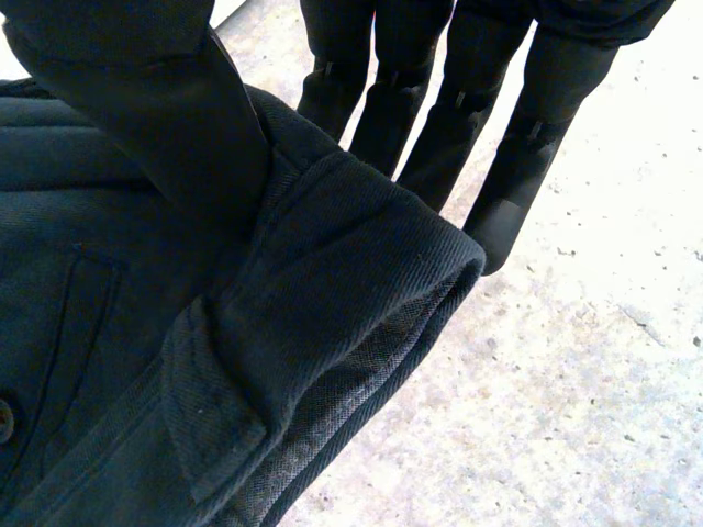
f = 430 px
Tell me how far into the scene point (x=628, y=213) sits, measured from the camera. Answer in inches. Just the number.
24.0
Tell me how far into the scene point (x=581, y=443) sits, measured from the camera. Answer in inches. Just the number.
21.9
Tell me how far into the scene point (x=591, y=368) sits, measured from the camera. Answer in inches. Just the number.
22.6
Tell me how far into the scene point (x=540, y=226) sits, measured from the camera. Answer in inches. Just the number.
24.9
